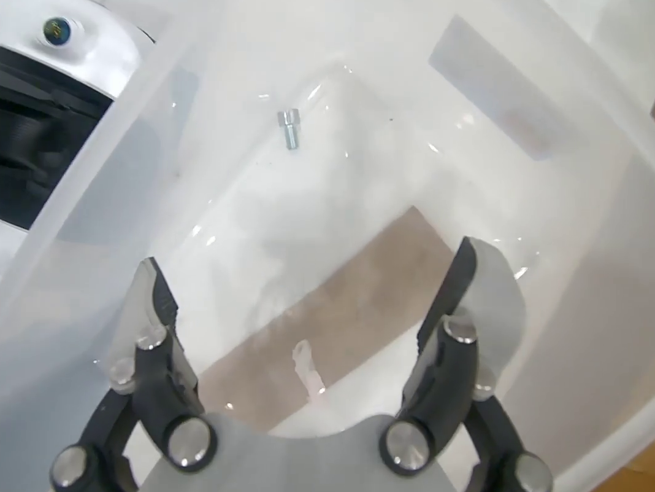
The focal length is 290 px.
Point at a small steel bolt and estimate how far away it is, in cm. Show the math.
Location: (289, 129)
Endpoints: (287, 109), (292, 150)
Size in the image = sqrt((292 - 287)^2 + (150 - 109)^2) = 41 px
Actual size ≈ 2.4 cm
Distance from the camera = focal length * actual size / size in the image = 290 * 2.4 / 41 = 17.0 cm
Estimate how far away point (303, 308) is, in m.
0.19
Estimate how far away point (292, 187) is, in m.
0.18
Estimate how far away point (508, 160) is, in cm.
16.7
